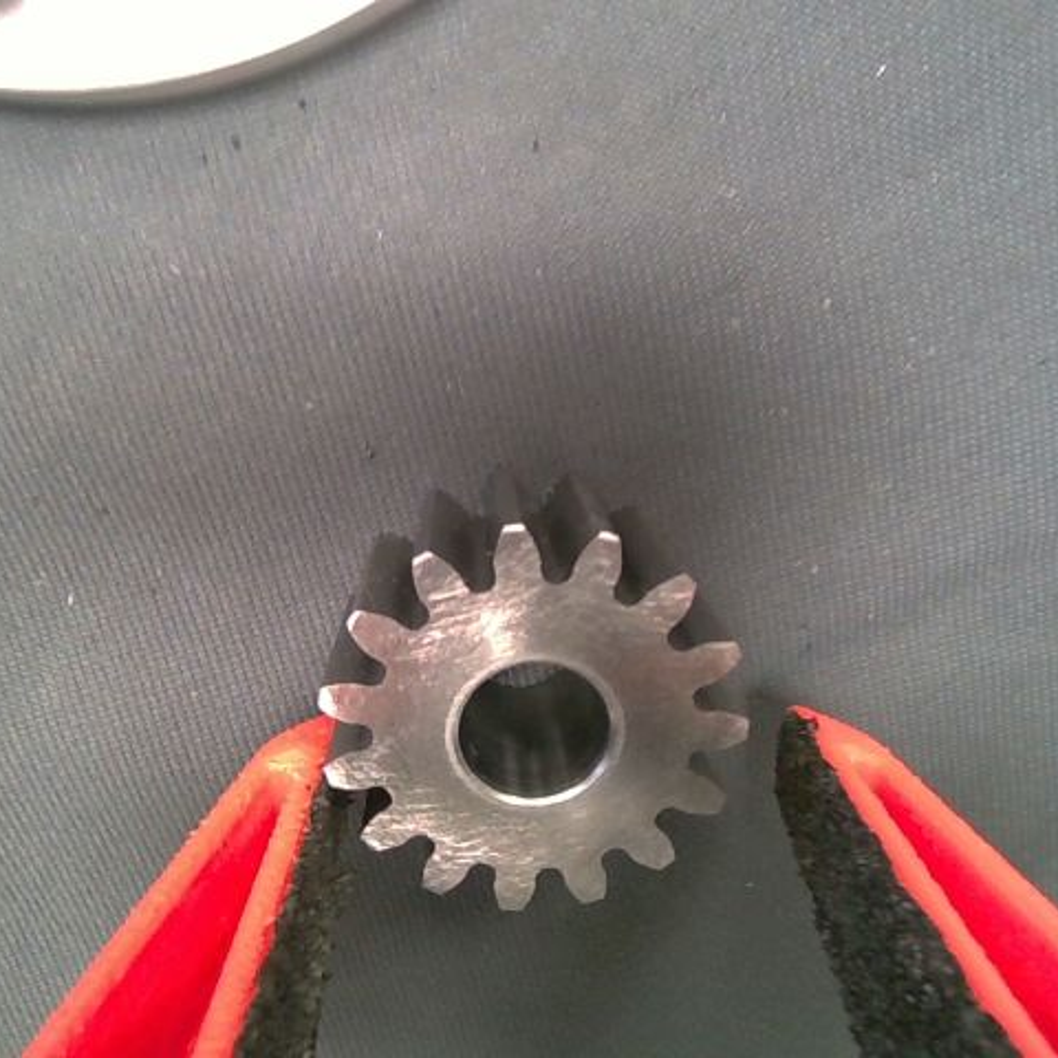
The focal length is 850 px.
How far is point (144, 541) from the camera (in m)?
0.100
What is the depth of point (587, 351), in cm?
9.6
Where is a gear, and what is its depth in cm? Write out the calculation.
Pixel: (547, 748)
Edge pixels: (413, 837), (635, 577)
Apparent span = √((635 - 413)² + (837 - 577)²) = 342 px
Physical span ≈ 3.2 cm
Depth = focal length × physical span / apparent span = 850 × 3.2 / 342 = 8.0 cm
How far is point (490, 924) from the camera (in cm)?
11.9
